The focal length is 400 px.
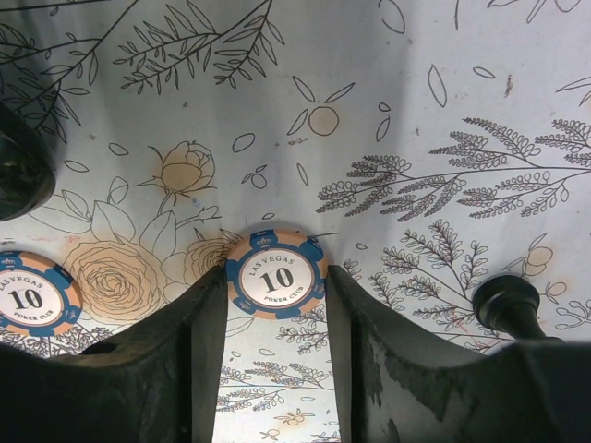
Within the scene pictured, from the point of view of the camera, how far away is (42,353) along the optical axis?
0.538 feet

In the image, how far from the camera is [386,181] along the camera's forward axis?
0.134m

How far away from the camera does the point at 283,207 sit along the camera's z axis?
0.136 m

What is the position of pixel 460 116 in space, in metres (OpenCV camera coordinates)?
(0.050, -0.032, 0.124)

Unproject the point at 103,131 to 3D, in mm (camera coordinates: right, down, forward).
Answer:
(-59, -28, 120)

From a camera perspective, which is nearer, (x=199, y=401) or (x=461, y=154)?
(x=199, y=401)

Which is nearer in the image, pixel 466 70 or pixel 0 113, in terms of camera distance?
pixel 0 113

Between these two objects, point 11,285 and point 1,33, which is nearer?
point 1,33

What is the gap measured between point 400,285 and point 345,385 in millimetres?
65

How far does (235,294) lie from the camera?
0.152 meters

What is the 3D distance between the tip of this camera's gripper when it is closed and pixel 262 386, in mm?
64

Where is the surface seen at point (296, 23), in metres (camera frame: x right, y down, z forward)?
(0.000, -0.054, 0.109)

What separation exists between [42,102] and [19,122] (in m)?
0.022

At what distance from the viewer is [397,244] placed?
146mm

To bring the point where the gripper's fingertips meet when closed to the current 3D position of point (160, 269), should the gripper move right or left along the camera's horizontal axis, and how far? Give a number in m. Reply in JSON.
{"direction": "left", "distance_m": 0.043}

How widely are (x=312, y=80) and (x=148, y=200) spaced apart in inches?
2.59

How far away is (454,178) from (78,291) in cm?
14.1

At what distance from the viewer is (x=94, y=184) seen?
128 mm

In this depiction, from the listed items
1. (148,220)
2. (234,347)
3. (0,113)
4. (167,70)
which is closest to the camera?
(0,113)

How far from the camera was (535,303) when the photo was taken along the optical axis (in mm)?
152

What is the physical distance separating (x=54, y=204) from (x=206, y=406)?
0.085 metres

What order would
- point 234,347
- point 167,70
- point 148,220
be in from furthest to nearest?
1. point 234,347
2. point 148,220
3. point 167,70

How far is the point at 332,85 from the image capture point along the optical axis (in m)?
0.118

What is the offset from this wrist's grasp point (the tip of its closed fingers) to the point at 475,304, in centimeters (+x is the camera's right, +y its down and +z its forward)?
(7.7, 1.3, 1.0)

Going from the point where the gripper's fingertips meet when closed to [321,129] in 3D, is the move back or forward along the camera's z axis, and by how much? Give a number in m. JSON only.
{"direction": "back", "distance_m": 0.025}

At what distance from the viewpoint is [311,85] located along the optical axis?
4.61 inches

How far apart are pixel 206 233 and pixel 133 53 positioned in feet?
0.198
